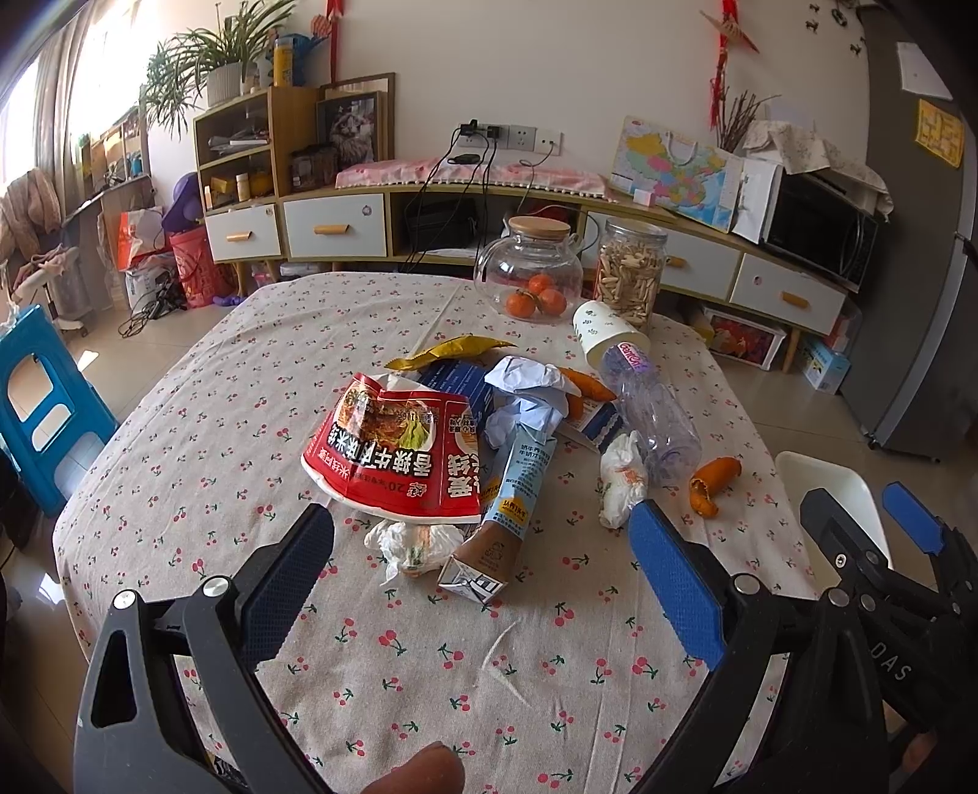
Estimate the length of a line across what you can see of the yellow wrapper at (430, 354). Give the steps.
True span ≈ 12.1 cm
Endpoints: (386, 364), (498, 340)
Span in the image = √((498 − 386)² + (364 − 340)²) = 115 px
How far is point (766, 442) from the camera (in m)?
0.780
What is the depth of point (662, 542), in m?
0.089
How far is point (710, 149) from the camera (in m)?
0.820
